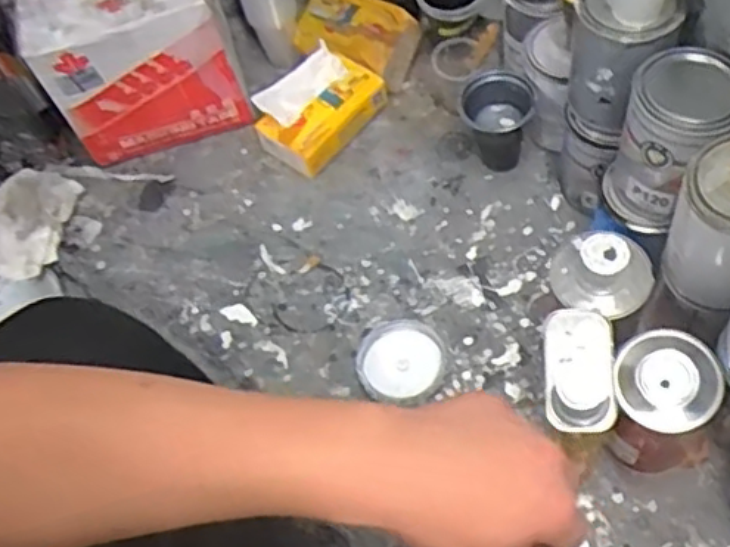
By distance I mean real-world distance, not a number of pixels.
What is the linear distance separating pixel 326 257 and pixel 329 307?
7.8cm

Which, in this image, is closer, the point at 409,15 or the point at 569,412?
the point at 569,412

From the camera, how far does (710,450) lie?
2.713 feet

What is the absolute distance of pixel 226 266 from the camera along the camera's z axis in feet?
3.547

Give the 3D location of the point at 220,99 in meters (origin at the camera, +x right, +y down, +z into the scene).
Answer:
(-0.188, -0.228, 1.136)

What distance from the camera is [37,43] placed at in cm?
104.6

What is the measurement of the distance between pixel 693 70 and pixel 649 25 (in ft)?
0.201

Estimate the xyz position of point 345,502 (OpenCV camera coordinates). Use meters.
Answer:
(-0.008, 0.100, 0.362)

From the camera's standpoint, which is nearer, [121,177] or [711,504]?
[711,504]

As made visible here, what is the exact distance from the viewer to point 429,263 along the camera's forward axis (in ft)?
3.404

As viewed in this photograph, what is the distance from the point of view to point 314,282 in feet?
3.443

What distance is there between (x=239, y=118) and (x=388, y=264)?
1.029 feet

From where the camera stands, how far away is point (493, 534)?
1.226ft

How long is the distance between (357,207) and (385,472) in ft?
2.461

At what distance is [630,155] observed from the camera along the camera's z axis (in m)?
0.811

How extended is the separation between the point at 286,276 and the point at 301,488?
707 millimetres

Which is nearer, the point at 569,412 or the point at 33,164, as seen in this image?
the point at 569,412

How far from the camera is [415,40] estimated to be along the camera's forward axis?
1162 millimetres

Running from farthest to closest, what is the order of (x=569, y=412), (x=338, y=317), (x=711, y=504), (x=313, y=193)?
(x=313, y=193) > (x=338, y=317) > (x=711, y=504) > (x=569, y=412)

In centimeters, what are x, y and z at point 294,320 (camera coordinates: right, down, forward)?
(-8.4, 5.8, 101.6)

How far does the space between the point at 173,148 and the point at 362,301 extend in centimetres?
38.4

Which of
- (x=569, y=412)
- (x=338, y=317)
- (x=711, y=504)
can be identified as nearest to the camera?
(x=569, y=412)

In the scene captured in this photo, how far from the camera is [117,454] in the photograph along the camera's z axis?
0.353m
